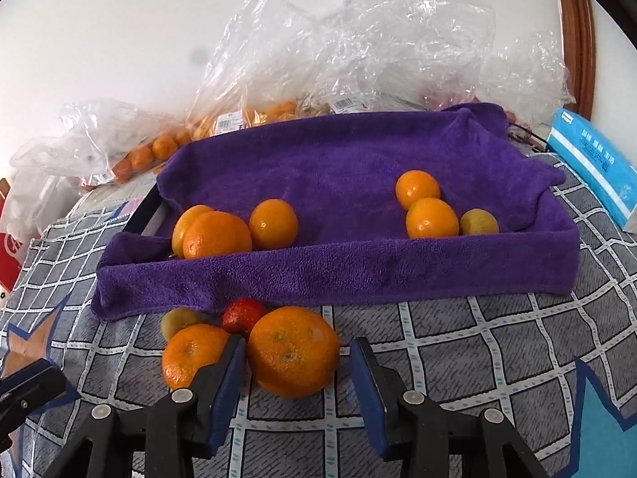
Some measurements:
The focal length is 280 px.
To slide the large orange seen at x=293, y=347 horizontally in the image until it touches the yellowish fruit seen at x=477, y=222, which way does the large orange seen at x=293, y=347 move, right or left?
Right
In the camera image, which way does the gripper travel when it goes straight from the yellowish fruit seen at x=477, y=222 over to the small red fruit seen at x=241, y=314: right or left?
Left
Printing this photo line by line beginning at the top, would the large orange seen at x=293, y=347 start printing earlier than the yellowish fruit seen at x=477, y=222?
No
